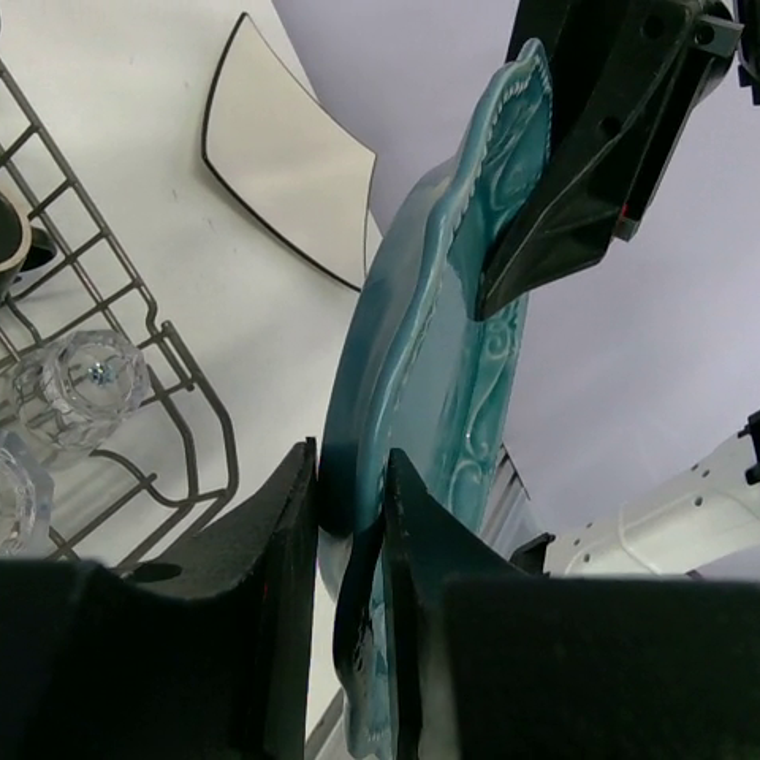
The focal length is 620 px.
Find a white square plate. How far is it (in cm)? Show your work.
Location: (279, 176)
Edge pixels: (213, 76), (366, 245)
Apparent size = √((366 − 213)² + (245 − 76)²) = 228 px
Actual size ≈ 22.0 cm
Depth = focal length × actual size ÷ apparent size = 620 × 22.0 ÷ 228 = 59.8 cm
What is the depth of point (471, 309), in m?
0.24
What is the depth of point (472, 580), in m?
0.03
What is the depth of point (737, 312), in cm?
65.7
